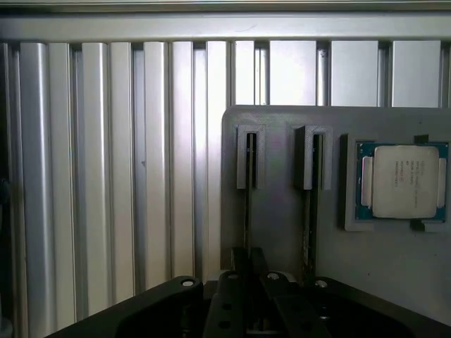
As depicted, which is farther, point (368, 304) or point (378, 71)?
point (378, 71)

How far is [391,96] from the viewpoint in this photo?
0.18 meters

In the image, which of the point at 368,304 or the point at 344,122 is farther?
the point at 344,122

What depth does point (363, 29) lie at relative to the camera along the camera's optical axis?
0.18 m

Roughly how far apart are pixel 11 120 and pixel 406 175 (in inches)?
9.90

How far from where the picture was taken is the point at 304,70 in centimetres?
17.9

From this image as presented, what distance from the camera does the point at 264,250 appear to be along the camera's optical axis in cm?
17.8

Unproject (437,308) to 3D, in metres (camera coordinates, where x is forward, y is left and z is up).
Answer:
(0.179, -0.139, -0.089)

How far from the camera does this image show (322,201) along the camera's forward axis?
0.577ft

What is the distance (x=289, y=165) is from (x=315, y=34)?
0.09 m

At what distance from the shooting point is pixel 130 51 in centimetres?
17.8

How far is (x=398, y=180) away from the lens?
0.16 meters

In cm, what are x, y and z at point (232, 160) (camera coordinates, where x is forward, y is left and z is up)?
(17.8, -0.5, 0.8)

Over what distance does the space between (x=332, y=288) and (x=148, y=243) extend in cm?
12.3

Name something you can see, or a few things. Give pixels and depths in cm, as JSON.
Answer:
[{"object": "silver processor chip", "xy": [401, 180], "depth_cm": 16.3}, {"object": "grey holder", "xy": [278, 212], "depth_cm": 17.7}, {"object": "ribbed aluminium table", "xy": [106, 177], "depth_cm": 18.1}]

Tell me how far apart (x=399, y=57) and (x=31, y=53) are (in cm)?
23.9

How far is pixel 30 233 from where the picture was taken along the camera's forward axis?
7.19 inches

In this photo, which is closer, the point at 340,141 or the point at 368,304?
the point at 368,304
